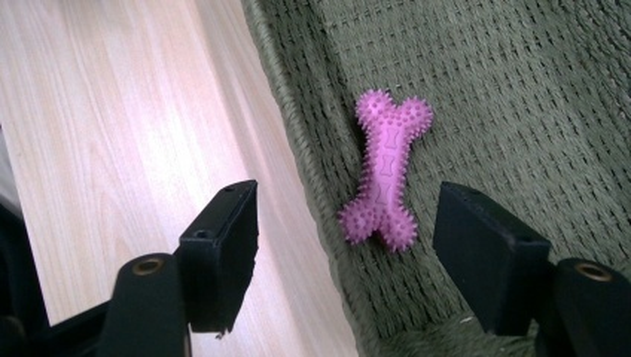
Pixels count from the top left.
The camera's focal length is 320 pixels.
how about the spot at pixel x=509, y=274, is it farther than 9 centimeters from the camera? no
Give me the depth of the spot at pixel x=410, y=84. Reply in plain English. The camera depth at the spot at pixel x=410, y=84 is 27.4 centimeters.
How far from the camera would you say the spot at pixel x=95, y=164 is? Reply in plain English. Measured from the camera, the spot at pixel x=95, y=164 is 27.5 centimeters away.
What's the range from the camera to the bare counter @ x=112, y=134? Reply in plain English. The camera sees the bare counter @ x=112, y=134 at a depth of 27.9 centimeters.
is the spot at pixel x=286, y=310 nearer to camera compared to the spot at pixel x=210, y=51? yes
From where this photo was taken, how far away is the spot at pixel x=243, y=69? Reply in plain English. In this image, the depth of the spot at pixel x=243, y=69 is roughly 28.4 centimeters.
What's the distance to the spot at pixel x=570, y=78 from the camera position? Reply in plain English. The estimated depth of the spot at pixel x=570, y=78 from the camera is 26.9 centimeters.
